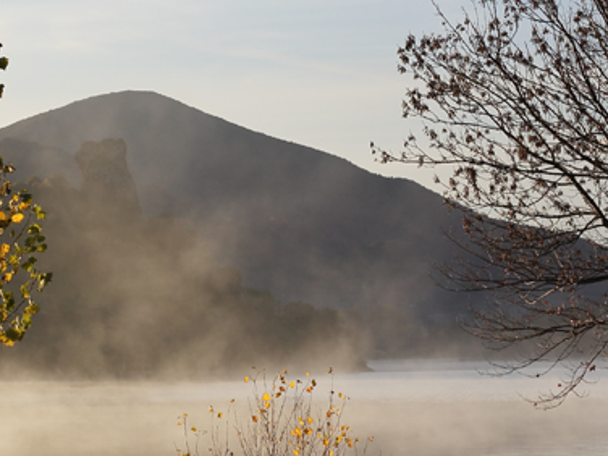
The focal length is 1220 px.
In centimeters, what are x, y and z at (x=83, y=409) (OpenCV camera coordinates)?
(-1125, 928, 6142)

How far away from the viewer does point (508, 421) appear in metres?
50.6

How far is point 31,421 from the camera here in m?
55.6

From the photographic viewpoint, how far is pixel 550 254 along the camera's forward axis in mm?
15001

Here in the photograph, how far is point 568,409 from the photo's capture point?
2379 inches

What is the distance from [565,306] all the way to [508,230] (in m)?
1.57

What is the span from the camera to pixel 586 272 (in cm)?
1495

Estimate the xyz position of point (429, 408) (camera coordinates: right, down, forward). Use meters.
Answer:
(5.82, 8.45, 57.48)

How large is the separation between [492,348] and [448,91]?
3447 millimetres

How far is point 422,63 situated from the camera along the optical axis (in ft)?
48.8

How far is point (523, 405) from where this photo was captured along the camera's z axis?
62280mm

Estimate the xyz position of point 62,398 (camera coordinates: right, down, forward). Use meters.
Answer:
(-14.87, 10.50, 74.05)

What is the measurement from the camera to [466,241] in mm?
15217

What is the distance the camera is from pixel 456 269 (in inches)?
628
